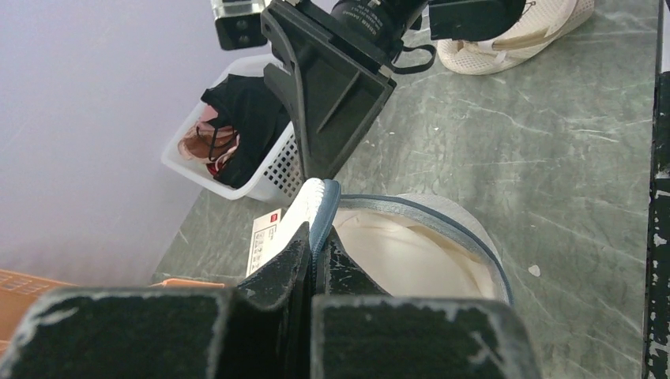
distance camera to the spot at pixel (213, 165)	24 inches
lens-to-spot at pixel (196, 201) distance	28 inches
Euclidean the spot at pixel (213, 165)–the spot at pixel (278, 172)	7 inches
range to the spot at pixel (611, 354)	10 inches
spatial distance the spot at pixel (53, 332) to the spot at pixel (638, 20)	21 inches
